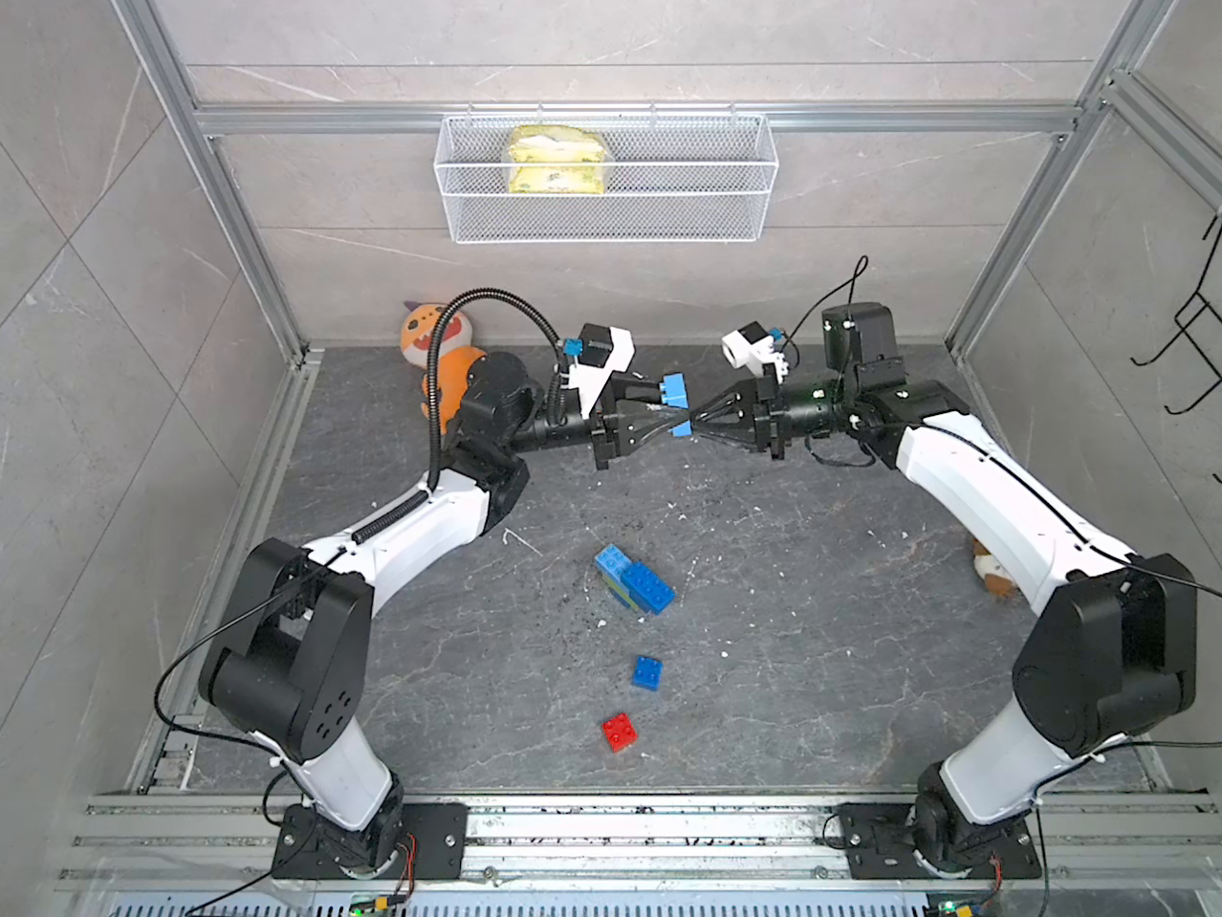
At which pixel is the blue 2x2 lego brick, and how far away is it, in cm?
(647, 673), 85.2 cm
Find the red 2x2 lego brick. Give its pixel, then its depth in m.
(620, 731), 0.812 m
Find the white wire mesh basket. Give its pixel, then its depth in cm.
(539, 180), 88.3 cm
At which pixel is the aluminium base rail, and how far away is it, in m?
(110, 841), 0.771 m
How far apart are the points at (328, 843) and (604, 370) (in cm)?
54.1
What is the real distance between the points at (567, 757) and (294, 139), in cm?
89.0
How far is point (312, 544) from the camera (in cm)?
50.9
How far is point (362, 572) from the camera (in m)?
0.493
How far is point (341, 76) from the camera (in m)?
0.907
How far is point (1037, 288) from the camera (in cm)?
107.9
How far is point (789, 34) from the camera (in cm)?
87.2
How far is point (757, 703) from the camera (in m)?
0.848
